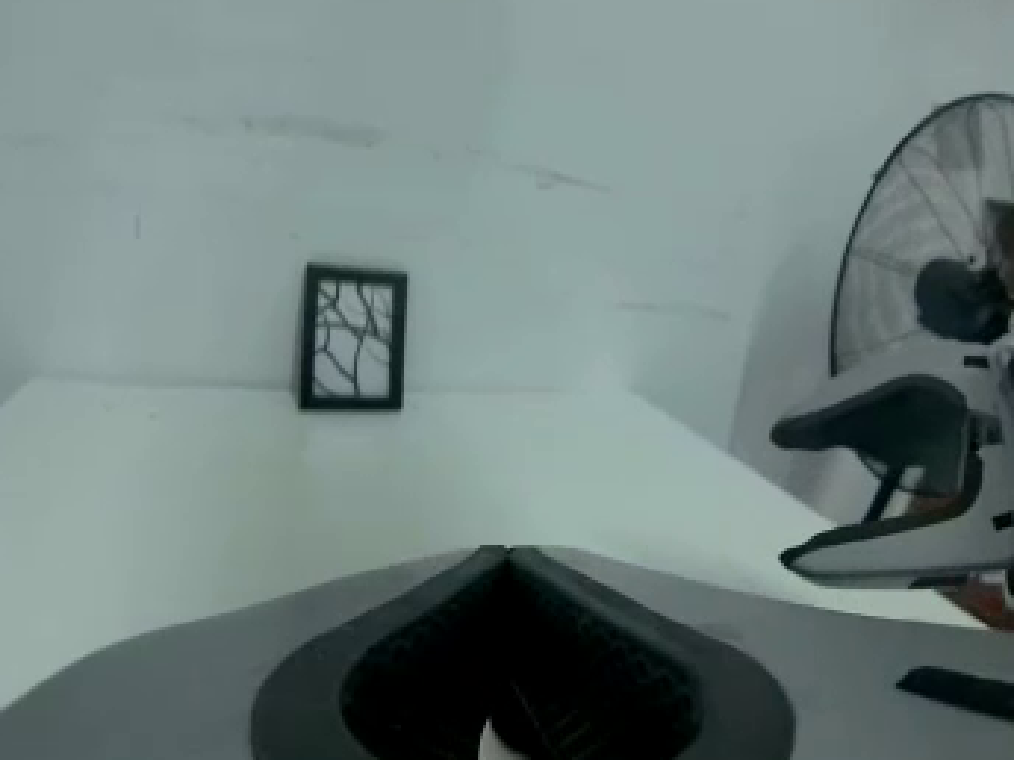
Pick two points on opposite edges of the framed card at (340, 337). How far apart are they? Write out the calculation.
Real span ≈ 11.1 cm
Endpoints: (302, 337), (405, 337)
Span in pixels = 405 - 302 = 103 px
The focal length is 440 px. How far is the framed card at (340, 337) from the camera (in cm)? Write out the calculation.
Depth = focal length * real span / span in pixels = 440 * 11.1 / 103 = 47.4 cm
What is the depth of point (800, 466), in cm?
103.4
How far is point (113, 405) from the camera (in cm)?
35.8
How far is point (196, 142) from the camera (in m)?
0.376
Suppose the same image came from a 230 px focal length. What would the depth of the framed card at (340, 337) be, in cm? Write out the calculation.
Depth = focal length * real span / span in pixels = 230 * 11.1 / 103 = 24.8 cm
